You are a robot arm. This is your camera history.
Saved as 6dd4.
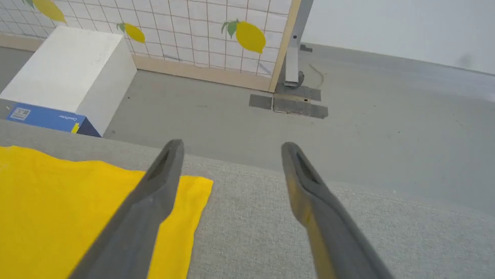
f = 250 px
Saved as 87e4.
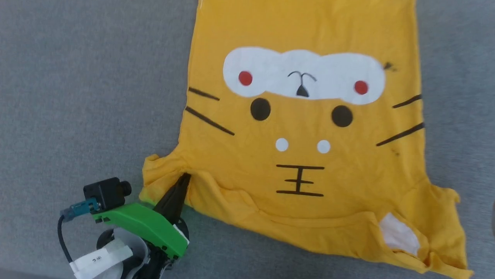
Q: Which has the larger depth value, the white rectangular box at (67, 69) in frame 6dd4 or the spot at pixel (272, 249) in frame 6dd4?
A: The white rectangular box at (67, 69) in frame 6dd4
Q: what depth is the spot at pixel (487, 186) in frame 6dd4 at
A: 29.4 inches
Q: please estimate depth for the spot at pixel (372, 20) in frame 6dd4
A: 29.8 inches
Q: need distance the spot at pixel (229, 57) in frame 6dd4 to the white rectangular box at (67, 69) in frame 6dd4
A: 17.5 inches
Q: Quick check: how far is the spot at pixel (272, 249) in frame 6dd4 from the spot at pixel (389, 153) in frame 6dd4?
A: 25.6 inches
